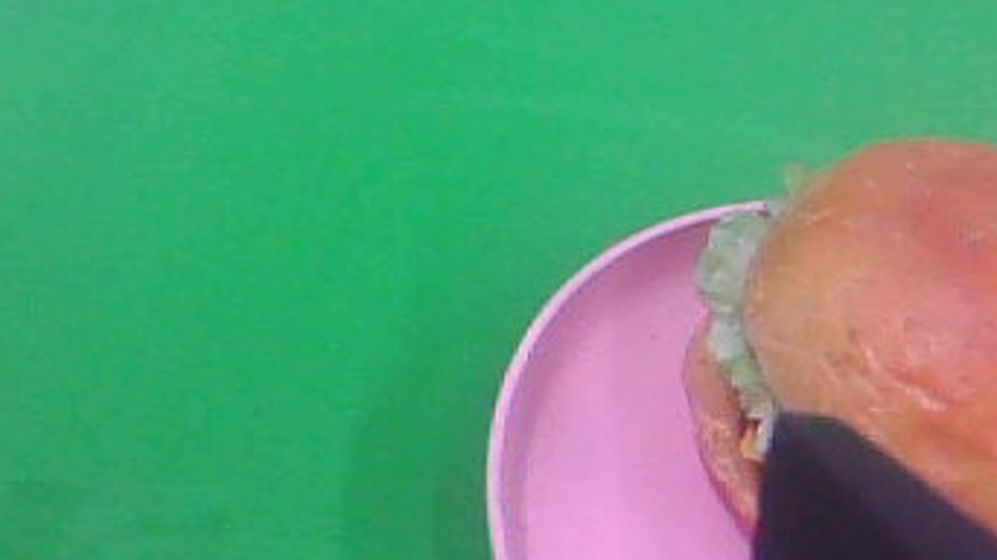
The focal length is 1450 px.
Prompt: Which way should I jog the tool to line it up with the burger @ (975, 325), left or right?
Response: right

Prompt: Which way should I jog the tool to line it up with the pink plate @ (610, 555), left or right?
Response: right

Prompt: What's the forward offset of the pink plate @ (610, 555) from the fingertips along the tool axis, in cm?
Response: 20.3 cm

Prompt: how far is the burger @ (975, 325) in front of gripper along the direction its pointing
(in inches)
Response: 6.5 in

